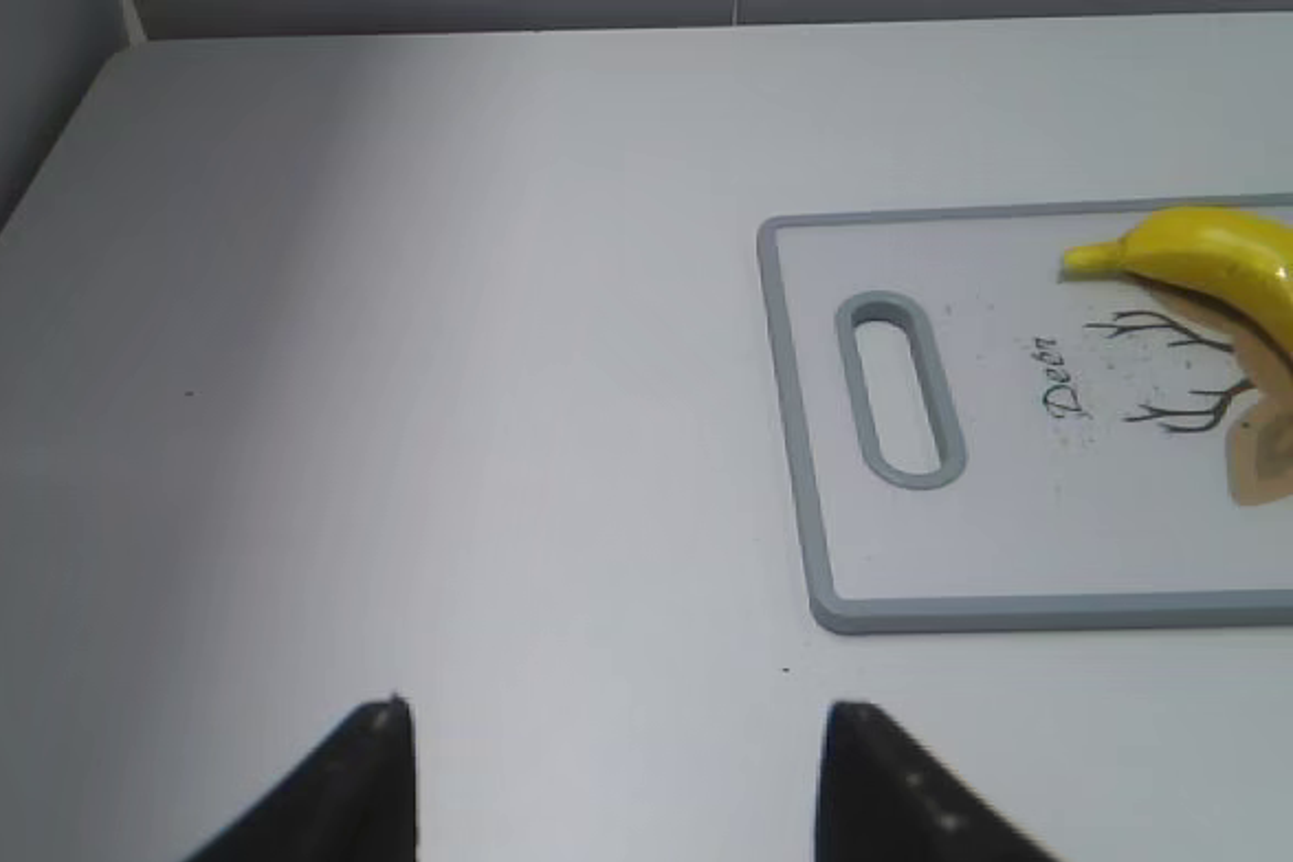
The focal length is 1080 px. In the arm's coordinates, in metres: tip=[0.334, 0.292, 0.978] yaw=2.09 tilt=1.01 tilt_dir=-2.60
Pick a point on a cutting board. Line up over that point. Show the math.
Cutting board: pixel (1061, 504)
Going straight down, the gripper lands: below the picture
Offset right in the picture: about 0.166 m
Offset up in the picture: about 0.199 m
Picture right, in the arm's axes = (cos(yaw), sin(yaw)) = (cos(2.09), sin(2.09)) = (-0.496, 0.868)
Picture up, in the arm's axes = (-sin(yaw), cos(yaw)) = (-0.868, -0.496)
Move = offset right * picture right + offset up * picture up = 0.166 * (-0.496, 0.868) + 0.199 * (-0.868, -0.496) = (-0.255, 0.045) m
New position = tip + move = (0.334, 0.292) + (-0.255, 0.045) = (0.079, 0.337) m
Distance to move = sqrt((-0.255)^2 + 0.045^2) = 0.259 m
Lined up already (within 0.02 m)? 0.259 >= 0.02, so no
